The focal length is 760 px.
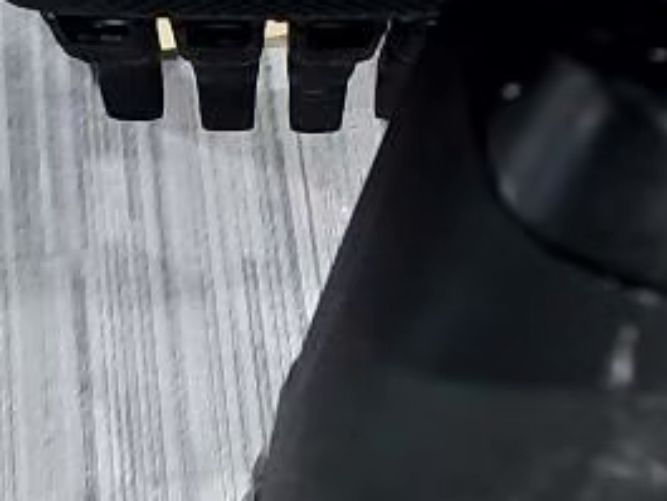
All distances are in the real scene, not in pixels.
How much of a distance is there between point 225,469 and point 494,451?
1.827 ft

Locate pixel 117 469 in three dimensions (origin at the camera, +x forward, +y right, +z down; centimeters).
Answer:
(58.3, -16.6, 16.9)

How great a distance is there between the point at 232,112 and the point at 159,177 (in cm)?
48.2

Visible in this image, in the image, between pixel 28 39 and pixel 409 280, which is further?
pixel 28 39

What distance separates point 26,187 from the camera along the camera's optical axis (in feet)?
2.051

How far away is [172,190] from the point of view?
0.636 m

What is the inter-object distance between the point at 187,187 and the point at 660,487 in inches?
23.48

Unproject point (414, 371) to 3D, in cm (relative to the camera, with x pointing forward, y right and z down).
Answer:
(6.4, 0.7, 1.0)

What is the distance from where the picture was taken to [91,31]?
115 millimetres

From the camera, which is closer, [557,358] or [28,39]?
[557,358]

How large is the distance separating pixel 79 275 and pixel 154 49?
0.514m

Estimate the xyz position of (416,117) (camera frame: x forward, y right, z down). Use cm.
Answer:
(6.2, 0.7, -1.1)

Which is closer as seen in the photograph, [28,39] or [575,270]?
[575,270]

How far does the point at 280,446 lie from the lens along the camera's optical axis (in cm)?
8.3

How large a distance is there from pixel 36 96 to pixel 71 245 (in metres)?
0.139

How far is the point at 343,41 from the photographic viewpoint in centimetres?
12.0

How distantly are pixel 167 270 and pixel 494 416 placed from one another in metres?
0.577

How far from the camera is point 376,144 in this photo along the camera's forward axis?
0.658 meters

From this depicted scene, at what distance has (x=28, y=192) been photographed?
24.57 inches

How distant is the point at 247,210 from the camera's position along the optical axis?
2.091 feet

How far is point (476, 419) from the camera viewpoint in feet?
0.208
